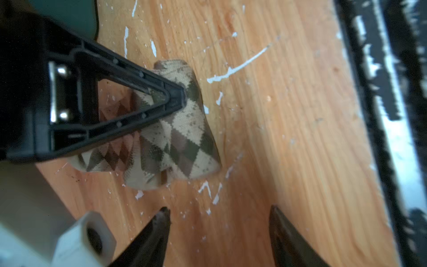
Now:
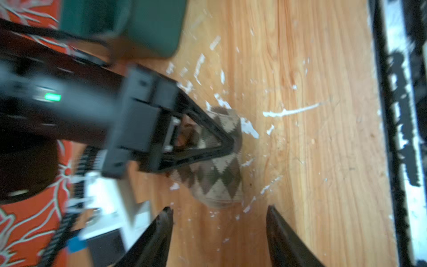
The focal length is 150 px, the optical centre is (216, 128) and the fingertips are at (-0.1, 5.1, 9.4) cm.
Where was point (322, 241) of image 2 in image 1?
[301, 215]
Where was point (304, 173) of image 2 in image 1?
[267, 141]
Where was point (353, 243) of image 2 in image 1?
[335, 208]
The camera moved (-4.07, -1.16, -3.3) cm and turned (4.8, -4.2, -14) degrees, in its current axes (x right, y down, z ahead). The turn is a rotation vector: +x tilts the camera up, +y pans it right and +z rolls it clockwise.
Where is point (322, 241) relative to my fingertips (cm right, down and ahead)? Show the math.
Match in image 1: (301, 215)
Lens distortion: small
Without the rotation = (301, 215) rotated by (-4.8, 4.2, 14) degrees = (294, 259)
Disparity in x = 294 − 322 = -28 px
Pixels from centre = 294 − 216 = 78 px
Depth = (focal length × move right − pixels from centre × move ahead) / disparity = (150 × (-4.07) − 78 × (-3.3)) / (-28) = (-610.5 − (-257.4)) / (-28) = -353.1 / (-28) = 12.6 cm
Right of the camera ≈ 8.9 cm
Down from the camera ≈ 8.9 cm
From the fingertips = (right, down, depth) − fingertips = (8.9, 8.9, 12.6) − (-0.1, 5.1, 9.4) = (9.0, 3.8, 3.2) cm
Would closing now pinch that exact spot? no
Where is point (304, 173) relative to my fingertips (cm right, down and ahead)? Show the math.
Match in image 1: (267, 141)
Lens distortion: small
Without the rotation = (267, 141) rotated by (-4.8, 4.2, 14) degrees = (274, 168)
Disparity in x = 274 − 304 = -30 px
Pixels from centre = 274 − 216 = 58 px
Depth = (focal length × move right − pixels from centre × move ahead) / disparity = (150 × (-4.07) − 58 × (-3.3)) / (-30) = (-610.5 − (-191.4)) / (-30) = -419.1 / (-30) = 14.0 cm
Right of the camera ≈ 8.2 cm
Down from the camera ≈ 3.9 cm
From the fingertips = (right, down, depth) − fingertips = (8.2, 3.9, 14.0) − (-0.1, 5.1, 9.4) = (8.3, -1.2, 4.6) cm
Would closing now pinch that exact spot? no
